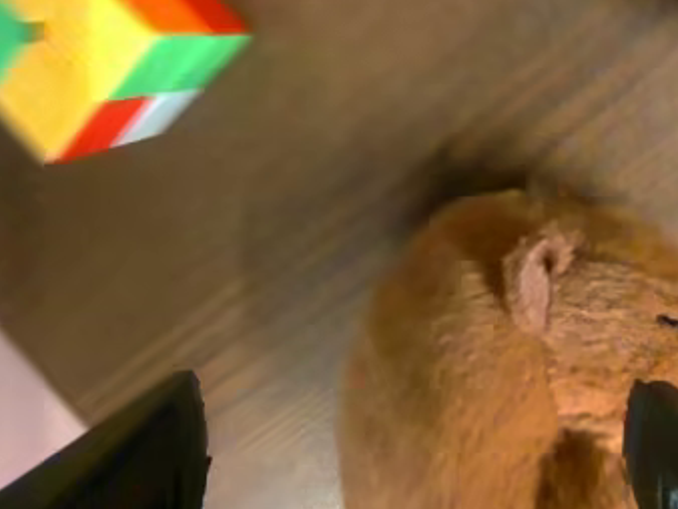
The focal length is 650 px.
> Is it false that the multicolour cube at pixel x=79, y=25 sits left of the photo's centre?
no
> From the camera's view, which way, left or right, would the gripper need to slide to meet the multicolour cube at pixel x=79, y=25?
left
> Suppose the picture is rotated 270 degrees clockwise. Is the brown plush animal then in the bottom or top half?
top
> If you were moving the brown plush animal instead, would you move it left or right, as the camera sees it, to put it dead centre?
left
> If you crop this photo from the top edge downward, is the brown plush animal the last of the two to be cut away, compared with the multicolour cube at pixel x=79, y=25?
yes
